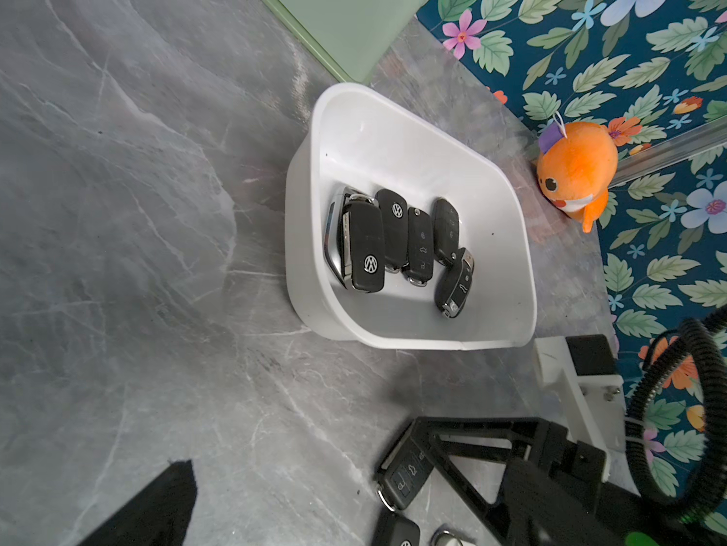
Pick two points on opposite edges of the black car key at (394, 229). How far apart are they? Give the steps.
Actual size ≈ 6.6 cm
Opposite edges: (390, 190), (400, 269)
Size in pixels = √((400 - 390)² + (269 - 190)²) = 80 px
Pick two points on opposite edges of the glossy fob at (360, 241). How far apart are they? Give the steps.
Actual size ≈ 3.1 cm
Opposite edges: (342, 242), (383, 240)
Size in pixels = √((383 - 342)² + (242 - 240)²) = 41 px
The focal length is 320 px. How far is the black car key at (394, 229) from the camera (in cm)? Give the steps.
Distance from the camera = focal length · actual size / size in pixels = 320 · 6.6 / 80 = 26.4 cm
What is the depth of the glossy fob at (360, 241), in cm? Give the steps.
Distance from the camera = focal length · actual size / size in pixels = 320 · 3.1 / 41 = 24.2 cm
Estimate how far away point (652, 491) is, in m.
0.17
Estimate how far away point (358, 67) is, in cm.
28.8
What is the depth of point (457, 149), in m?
0.28
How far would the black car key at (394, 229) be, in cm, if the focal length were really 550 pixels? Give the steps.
Distance from the camera = focal length · actual size / size in pixels = 550 · 6.6 / 80 = 45.4 cm
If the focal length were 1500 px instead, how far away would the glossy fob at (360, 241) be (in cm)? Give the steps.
Distance from the camera = focal length · actual size / size in pixels = 1500 · 3.1 / 41 = 113.4 cm
